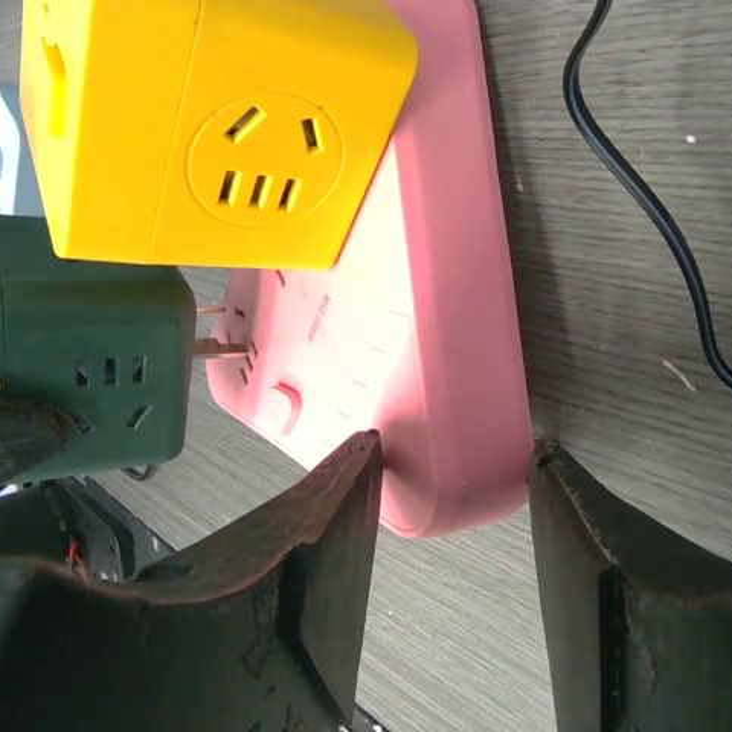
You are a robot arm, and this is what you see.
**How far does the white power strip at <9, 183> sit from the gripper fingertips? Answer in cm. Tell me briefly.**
roughly 32.9 centimetres

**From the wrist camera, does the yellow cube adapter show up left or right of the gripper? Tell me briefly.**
Left, that's it.

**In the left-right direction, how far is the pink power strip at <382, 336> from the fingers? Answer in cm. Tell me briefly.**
From here, 1.6 centimetres left.

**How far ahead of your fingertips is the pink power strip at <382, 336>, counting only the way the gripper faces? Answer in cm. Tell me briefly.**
1.9 centimetres.

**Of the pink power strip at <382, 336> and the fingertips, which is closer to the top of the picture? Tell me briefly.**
The pink power strip at <382, 336> is nearer the top of the picture than the fingertips.

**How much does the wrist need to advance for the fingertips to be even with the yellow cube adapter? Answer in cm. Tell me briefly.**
Close to 2.8 centimetres.

